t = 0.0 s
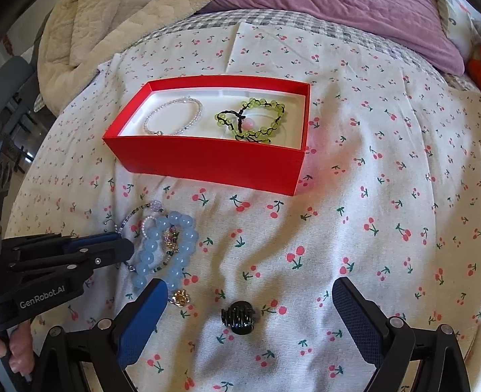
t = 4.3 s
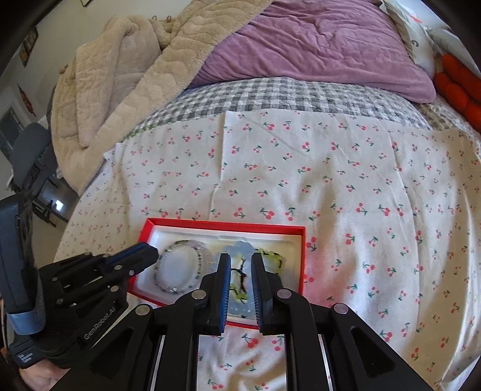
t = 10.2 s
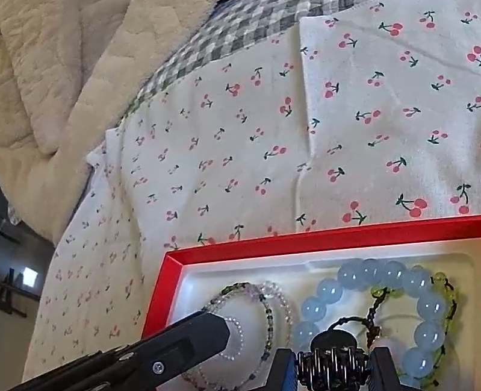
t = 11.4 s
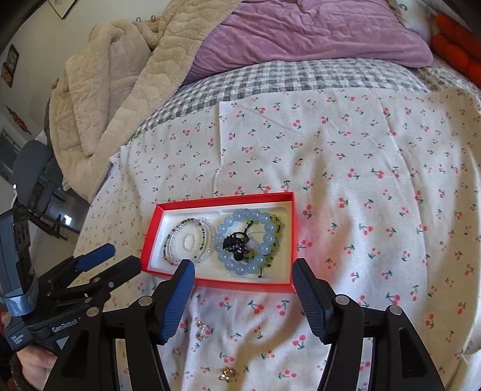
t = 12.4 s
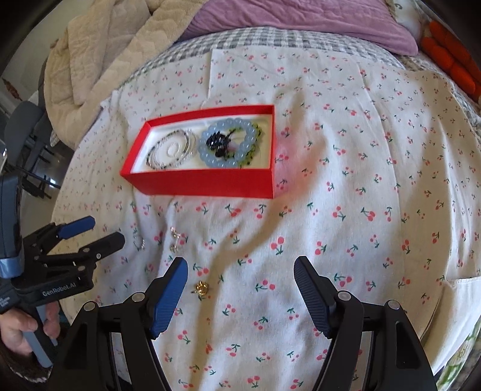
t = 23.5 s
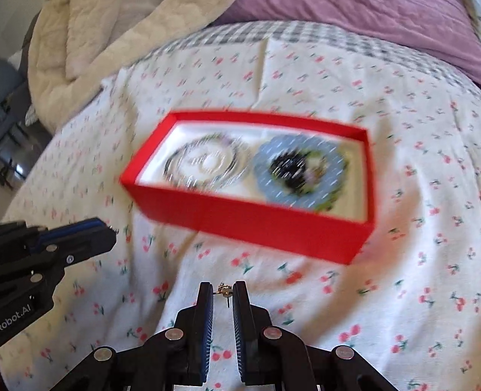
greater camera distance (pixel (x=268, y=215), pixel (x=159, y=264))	Pixel (x=159, y=264)
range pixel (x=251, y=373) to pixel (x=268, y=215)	9 cm
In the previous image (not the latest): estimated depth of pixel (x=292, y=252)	17 cm
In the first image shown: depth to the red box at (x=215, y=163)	16 cm
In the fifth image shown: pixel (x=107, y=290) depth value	20 cm
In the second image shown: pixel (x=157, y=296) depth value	16 cm
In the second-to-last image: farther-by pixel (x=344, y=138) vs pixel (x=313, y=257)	3 cm
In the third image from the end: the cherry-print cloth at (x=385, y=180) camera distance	19 cm
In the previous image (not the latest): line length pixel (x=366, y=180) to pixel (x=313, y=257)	11 cm
